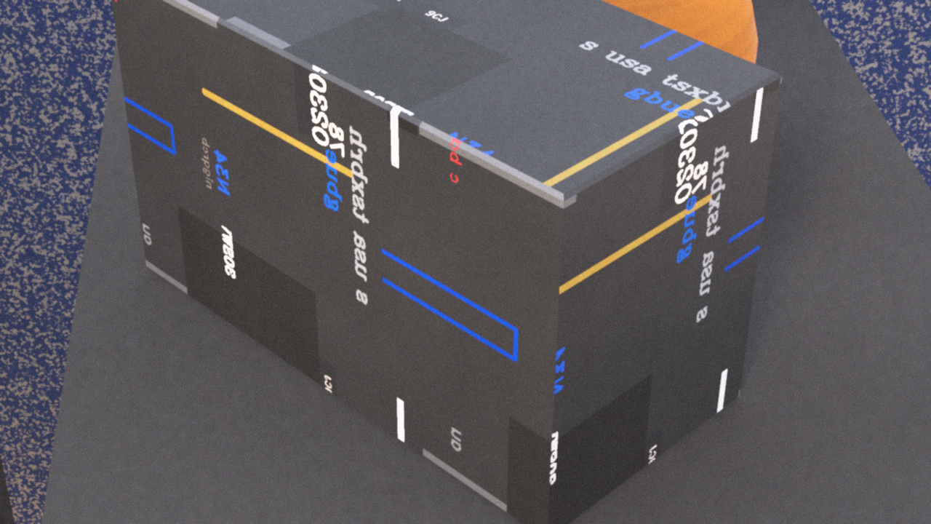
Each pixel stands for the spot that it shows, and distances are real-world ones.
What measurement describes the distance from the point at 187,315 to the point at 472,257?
10.5 centimetres

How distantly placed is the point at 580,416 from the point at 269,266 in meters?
0.083

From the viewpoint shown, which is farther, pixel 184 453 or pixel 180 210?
pixel 180 210

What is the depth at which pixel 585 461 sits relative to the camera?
0.314 metres

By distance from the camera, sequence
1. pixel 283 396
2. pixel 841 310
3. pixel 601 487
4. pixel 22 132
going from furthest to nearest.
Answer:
pixel 22 132
pixel 841 310
pixel 283 396
pixel 601 487

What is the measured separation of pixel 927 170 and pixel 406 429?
649 mm

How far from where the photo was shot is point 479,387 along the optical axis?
0.311m

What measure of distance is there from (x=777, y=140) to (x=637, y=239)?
162 mm

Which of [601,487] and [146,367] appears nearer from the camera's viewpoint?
[601,487]

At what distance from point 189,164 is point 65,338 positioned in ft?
2.267

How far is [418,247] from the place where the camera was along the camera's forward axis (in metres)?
0.307

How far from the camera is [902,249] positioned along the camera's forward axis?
40.1cm

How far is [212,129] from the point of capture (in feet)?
1.125

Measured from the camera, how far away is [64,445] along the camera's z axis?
339mm

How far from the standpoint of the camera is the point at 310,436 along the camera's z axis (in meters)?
0.342

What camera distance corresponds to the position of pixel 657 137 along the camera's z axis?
28.7 cm

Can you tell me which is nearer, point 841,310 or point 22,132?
point 841,310

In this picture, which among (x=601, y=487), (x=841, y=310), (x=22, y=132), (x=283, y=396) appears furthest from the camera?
(x=22, y=132)

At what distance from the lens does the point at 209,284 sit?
37.2cm

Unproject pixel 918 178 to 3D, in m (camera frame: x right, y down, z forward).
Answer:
(0.120, -0.022, 0.428)

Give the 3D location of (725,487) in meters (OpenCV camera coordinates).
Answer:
(0.053, 0.046, 0.330)

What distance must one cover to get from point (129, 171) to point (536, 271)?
17.8 cm

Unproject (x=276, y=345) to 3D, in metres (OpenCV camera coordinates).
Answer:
(-0.042, 0.019, 0.361)
